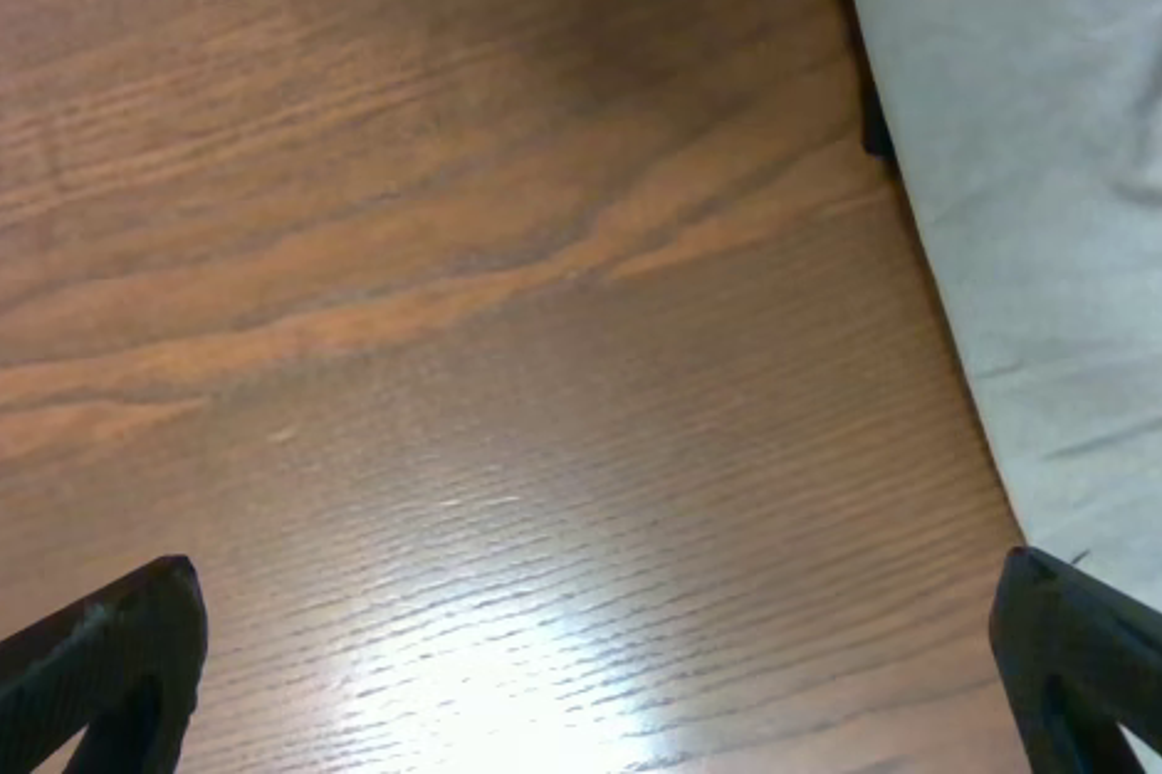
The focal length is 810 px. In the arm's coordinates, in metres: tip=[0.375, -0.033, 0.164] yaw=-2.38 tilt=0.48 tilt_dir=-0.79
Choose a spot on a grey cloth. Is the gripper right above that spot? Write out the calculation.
Grey cloth: pixel (1128, 35)
Where the gripper would land: (598, 456)
Offset right in the image ≈ 0.151 m
Offset up in the image ≈ 0.125 m
Image right, in the arm's axes = (cos(yaw), sin(yaw)) = (cos(-2.38), sin(-2.38)) = (-0.724, -0.690)
Image up, in the arm's axes = (-sin(yaw), cos(yaw)) = (0.690, -0.724)
Move = offset right · image right + offset up · image up = 0.151 · (-0.724, -0.690) + 0.125 · (0.690, -0.724) = (-0.023, -0.195) m
New position = tip + move = (0.375, -0.033) + (-0.023, -0.195) = (0.352, -0.228) m
Length of the move = √((-0.023)² + (-0.195)²) = 0.196 m
Lined up (within 0.02 m)? 0.196 ≥ 0.02, so no
